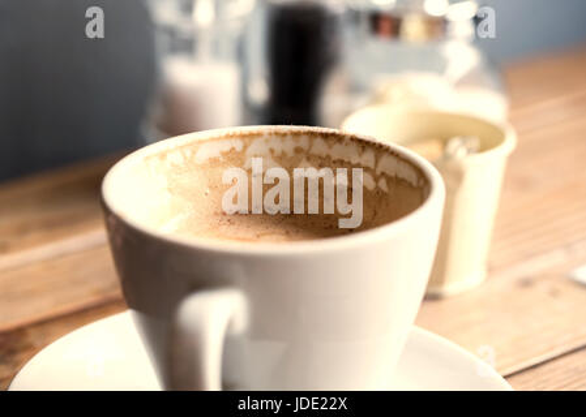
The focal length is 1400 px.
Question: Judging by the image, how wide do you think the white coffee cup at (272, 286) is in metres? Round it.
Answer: approximately 0.09 m

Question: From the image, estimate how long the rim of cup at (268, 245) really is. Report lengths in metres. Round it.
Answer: approximately 0.10 m

